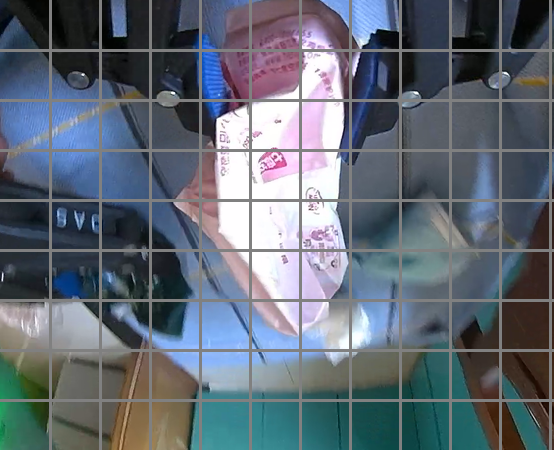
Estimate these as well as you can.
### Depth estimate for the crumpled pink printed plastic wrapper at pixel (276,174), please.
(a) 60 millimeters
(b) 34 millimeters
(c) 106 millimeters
(c) 106 millimeters

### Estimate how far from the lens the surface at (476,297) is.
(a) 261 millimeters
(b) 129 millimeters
(a) 261 millimeters

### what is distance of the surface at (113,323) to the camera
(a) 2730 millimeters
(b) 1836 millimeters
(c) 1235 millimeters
(c) 1235 millimeters

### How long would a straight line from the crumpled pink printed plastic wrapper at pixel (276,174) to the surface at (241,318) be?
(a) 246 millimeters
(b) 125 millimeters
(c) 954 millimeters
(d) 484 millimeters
(a) 246 millimeters

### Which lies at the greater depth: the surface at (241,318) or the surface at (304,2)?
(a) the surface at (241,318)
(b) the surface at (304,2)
(a) the surface at (241,318)

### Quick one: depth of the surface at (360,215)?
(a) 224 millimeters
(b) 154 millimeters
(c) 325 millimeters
(a) 224 millimeters

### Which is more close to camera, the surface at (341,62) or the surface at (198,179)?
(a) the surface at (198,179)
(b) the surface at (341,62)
(b) the surface at (341,62)

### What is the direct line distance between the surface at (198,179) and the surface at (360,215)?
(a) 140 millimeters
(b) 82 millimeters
(a) 140 millimeters

